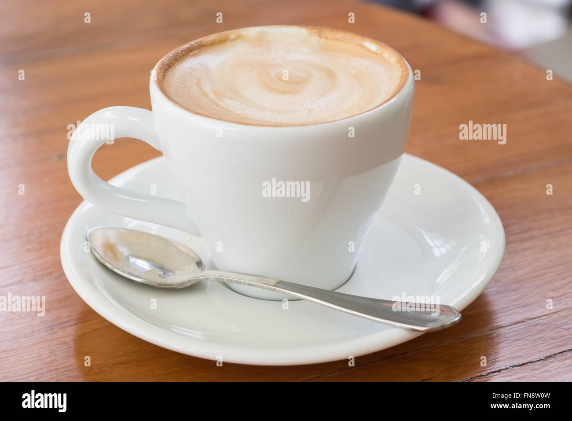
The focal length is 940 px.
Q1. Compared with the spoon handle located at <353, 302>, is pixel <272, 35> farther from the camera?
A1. Yes.

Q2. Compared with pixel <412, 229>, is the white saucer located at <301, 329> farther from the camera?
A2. No.

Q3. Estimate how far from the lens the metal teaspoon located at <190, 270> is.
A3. 0.340 meters.

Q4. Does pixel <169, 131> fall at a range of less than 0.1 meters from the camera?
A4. No.

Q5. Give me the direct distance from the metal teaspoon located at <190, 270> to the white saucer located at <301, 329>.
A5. 0.052 meters.

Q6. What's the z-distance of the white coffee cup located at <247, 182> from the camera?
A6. 0.305 meters.

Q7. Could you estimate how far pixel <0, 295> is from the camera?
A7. 0.338 meters.

